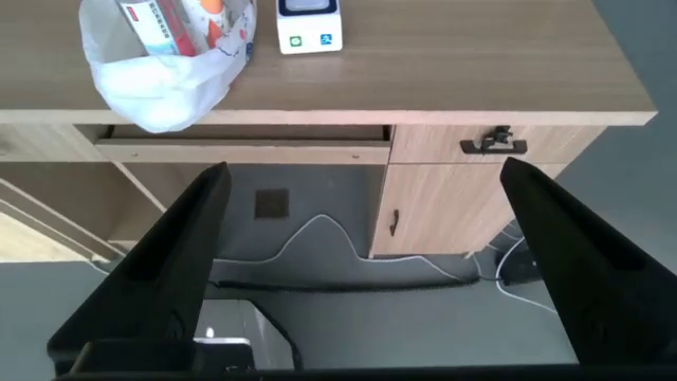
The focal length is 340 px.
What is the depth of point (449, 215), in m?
0.78
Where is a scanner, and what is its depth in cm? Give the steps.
Location: (309, 23)
Edge pixels: (277, 27), (342, 27)
Size in the image = 342 - 277 = 65 px
Physical size: about 9.4 cm
Depth = focal length * physical size / size in the image = 340 * 9.4 / 65 = 49.2 cm
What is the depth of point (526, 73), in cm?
49.8
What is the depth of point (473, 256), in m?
1.10
